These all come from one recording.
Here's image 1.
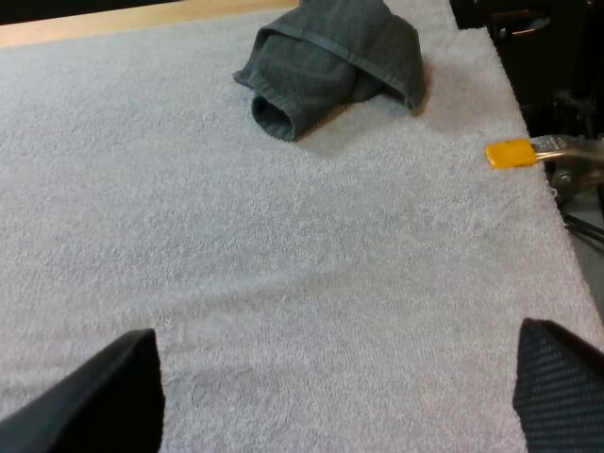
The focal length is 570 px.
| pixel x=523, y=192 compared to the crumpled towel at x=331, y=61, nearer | Pixel x=523, y=192 |
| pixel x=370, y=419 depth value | 331 mm |
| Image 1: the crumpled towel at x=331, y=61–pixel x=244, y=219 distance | 170 mm |
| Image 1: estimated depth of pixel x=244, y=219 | 447 mm |
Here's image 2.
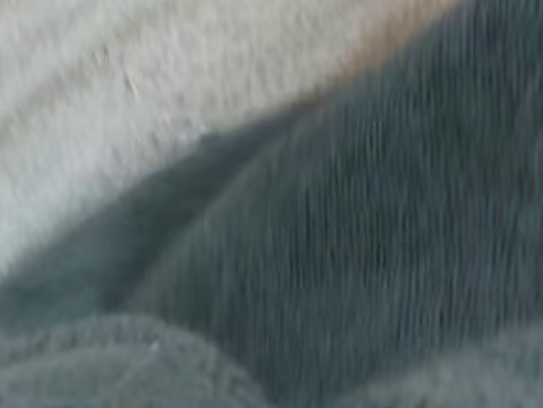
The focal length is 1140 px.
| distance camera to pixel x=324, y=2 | 479 mm |
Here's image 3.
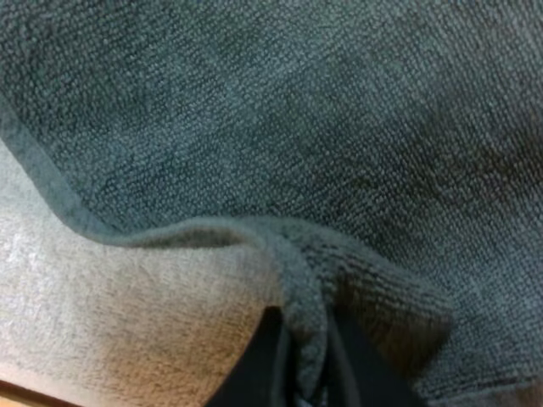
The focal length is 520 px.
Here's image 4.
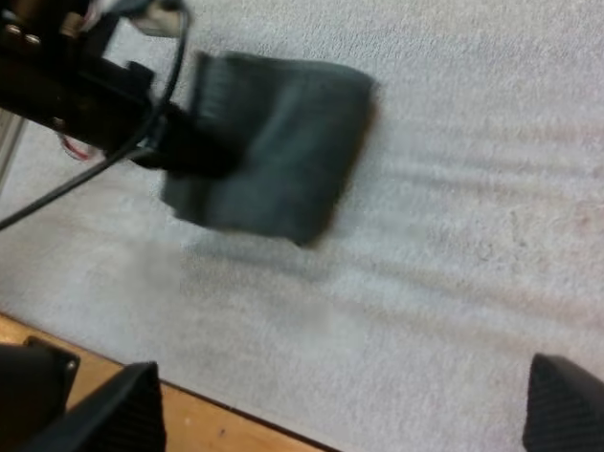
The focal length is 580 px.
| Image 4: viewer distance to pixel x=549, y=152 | 393 mm |
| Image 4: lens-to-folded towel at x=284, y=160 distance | 480 mm |
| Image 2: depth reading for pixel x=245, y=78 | 452 mm |
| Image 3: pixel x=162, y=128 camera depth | 152 mm |
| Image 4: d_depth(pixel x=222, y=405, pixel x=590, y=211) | 89 mm |
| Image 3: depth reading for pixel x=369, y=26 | 142 mm |
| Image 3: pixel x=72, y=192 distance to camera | 155 mm |
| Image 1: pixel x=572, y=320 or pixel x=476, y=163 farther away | Pixel x=476, y=163 |
